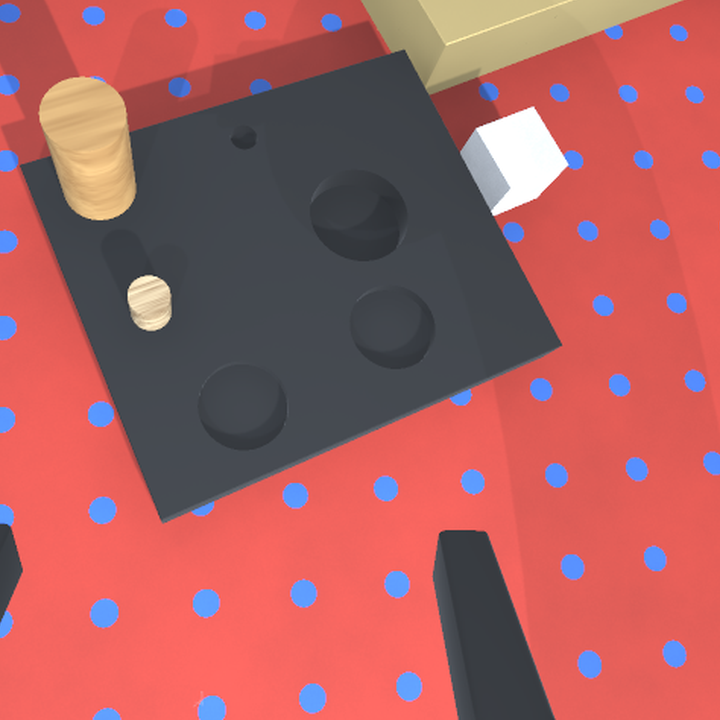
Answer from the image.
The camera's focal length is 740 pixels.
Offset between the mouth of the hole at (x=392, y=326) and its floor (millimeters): 6 millimetres
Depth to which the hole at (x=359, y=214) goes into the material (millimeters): 13 millimetres
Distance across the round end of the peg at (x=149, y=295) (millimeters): 15 millimetres
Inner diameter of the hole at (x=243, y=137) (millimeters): 11 millimetres
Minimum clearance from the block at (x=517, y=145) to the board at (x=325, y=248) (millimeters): 5 millimetres
